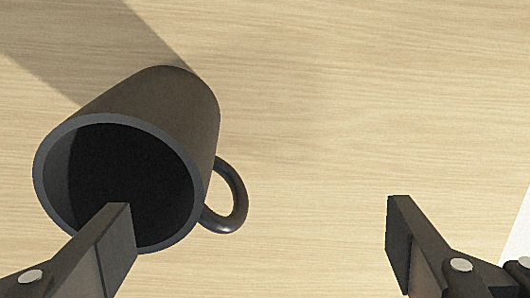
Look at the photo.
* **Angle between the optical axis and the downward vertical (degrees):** 28 deg
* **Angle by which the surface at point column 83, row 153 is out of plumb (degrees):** 3 deg
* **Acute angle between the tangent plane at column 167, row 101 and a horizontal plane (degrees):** 88 deg
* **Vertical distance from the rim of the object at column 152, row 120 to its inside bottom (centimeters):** 9 cm
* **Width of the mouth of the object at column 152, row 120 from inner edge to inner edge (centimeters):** 7 cm
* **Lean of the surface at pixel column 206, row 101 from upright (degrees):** 4 deg
